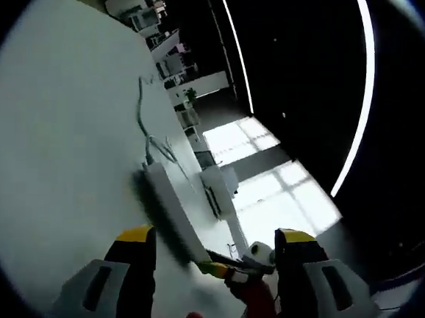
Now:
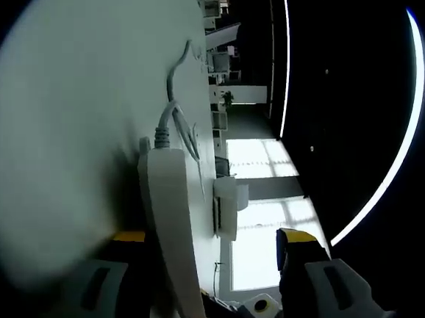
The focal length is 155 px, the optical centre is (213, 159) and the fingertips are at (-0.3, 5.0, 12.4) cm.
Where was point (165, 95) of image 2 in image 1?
[141, 131]
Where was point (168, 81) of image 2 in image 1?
[139, 121]
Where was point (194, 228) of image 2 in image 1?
[195, 225]
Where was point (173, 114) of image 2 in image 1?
[150, 141]
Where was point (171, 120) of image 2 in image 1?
[150, 145]
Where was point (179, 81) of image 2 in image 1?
[145, 114]
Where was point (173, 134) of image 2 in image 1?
[154, 152]
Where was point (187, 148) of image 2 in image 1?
[166, 157]
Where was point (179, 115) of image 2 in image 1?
[153, 139]
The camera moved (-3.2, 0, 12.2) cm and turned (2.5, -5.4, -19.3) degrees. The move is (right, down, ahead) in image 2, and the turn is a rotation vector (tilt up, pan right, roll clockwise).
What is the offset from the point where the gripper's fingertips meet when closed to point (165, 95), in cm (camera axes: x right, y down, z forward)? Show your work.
Match in image 1: (141, 131)
Lens distortion: small
Without the rotation = (141, 131) rotated by (-2.5, 5.4, 19.3) degrees = (170, 120)
Shift in y = 120 − 95 = 25 px
Pixels from centre = 120 − 159 = -39 px
Depth = (focal length × move down − pixels from centre × move ahead) / shift = (155 × 0 − (-39) × 12.2) / 25 = (0 − (-475.8)) / 25 = 475.8 / 25 = 19.0 cm
Right of the camera ≈ -6.4 cm
Down from the camera ≈ -8.7 cm
Offset = (right, down, depth) − fingertips = (-6.4, -8.7, 19.0) − (-0.3, 5.0, 12.4) = (-6.1, -13.7, 6.6) cm
Between the fingers? no
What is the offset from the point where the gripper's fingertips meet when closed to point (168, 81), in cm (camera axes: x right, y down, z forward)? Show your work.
Match in image 1: (139, 121)
Lens distortion: too large to triangulate
Depth by eye ≈ 18.9 cm
Right of the camera ≈ -6.2 cm
Down from the camera ≈ -10.9 cm
Offset = (right, down, depth) − fingertips = (-6.2, -10.9, 18.9) − (-0.3, 5.0, 12.4) = (-5.9, -15.9, 6.5) cm
Between the fingers? no
